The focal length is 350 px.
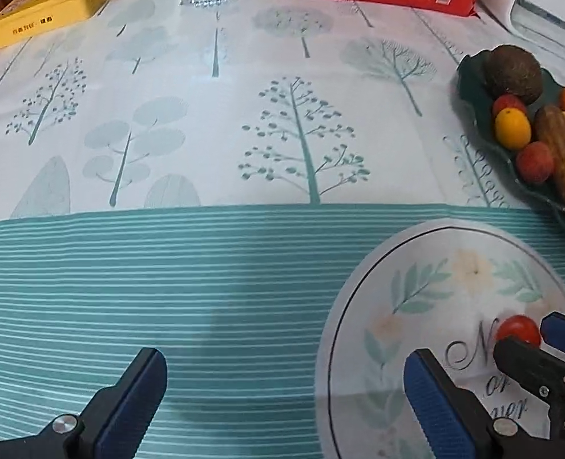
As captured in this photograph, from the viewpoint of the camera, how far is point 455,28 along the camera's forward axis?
0.367 m

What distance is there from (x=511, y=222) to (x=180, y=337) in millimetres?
229

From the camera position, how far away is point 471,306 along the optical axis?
0.594 feet

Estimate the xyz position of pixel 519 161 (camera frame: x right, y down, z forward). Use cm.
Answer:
(17.9, -5.6, 21.9)

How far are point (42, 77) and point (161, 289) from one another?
293 millimetres

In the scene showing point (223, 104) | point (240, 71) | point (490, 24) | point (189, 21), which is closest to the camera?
point (223, 104)

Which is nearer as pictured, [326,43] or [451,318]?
[451,318]

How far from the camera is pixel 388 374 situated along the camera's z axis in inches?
6.33

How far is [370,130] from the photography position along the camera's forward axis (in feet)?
0.807

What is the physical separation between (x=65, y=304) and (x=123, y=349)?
4.7cm

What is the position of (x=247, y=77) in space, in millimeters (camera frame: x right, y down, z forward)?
(-29, -127, 271)

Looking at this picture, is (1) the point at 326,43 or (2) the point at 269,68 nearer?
(2) the point at 269,68

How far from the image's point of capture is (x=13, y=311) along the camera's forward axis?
0.164 meters

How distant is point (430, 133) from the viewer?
0.819 ft

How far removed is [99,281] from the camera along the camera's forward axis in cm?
17.9

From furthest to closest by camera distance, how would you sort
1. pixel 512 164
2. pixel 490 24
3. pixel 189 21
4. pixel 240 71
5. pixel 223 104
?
pixel 490 24 → pixel 189 21 → pixel 240 71 → pixel 223 104 → pixel 512 164

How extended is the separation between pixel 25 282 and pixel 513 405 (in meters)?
0.304

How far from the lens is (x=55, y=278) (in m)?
0.177

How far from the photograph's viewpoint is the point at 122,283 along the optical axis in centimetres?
17.9

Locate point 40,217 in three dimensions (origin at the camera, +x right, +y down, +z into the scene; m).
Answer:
(-0.164, -0.012, 0.198)

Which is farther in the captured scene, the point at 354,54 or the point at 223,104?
the point at 354,54

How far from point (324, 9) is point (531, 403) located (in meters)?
0.425
